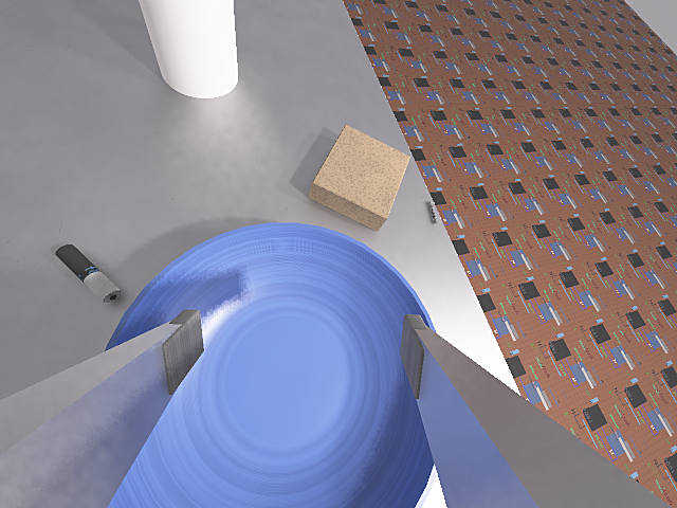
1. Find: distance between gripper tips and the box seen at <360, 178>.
16.3 centimetres.
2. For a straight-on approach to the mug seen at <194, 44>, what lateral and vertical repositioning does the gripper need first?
Left 9.5 centimetres; up 15.3 centimetres.
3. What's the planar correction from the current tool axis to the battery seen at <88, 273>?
Left 13.7 centimetres; up 0.1 centimetres.
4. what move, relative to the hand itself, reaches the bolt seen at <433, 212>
Right 10.3 centimetres; up 2.3 centimetres; forward 17.2 centimetres.
